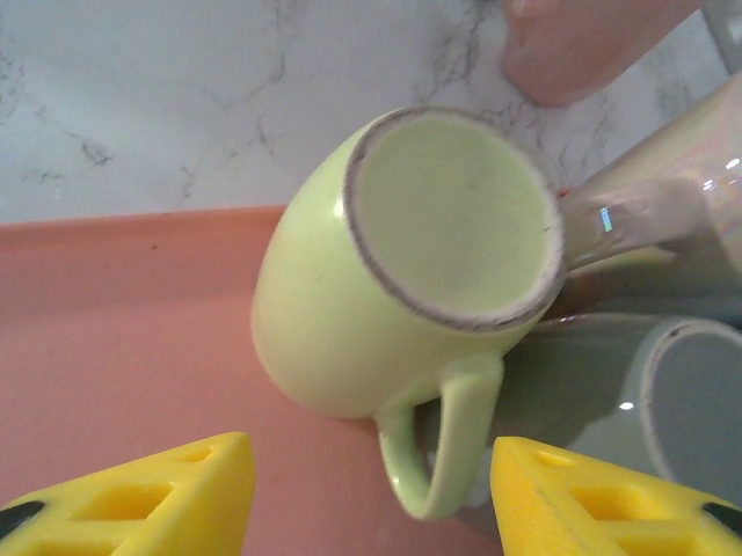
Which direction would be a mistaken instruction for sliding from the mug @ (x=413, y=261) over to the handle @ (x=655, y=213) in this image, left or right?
left

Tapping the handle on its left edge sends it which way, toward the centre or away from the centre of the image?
away from the centre

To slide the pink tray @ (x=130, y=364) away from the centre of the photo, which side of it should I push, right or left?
right

